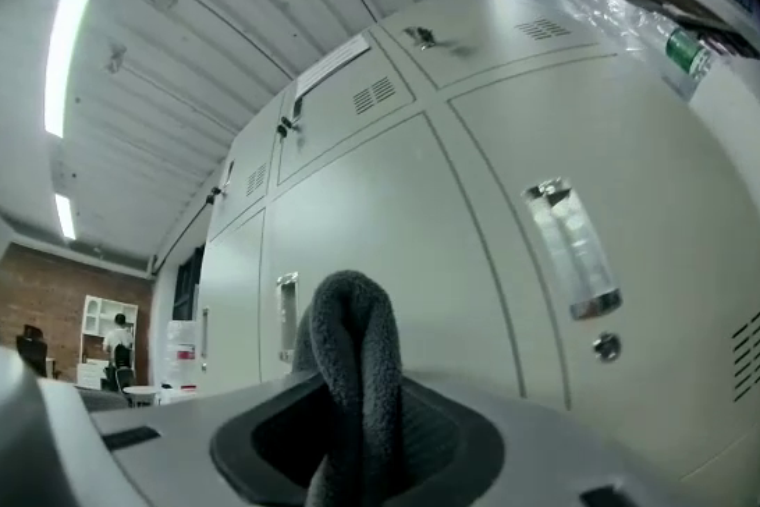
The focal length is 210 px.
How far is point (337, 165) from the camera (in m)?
0.268
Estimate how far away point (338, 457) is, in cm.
7.5
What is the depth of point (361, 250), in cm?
21.3
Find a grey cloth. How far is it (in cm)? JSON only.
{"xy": [348, 339], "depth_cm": 9.3}
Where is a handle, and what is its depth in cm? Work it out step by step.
Position in the image: (287, 284)
Opposite edges: (287, 275), (287, 362)
Size in pixels = 362 - 275 = 87 px
Real size ≈ 11.0 cm
Depth = focal length × real size / size in pixels = 210 × 11.0 / 87 = 26.6 cm
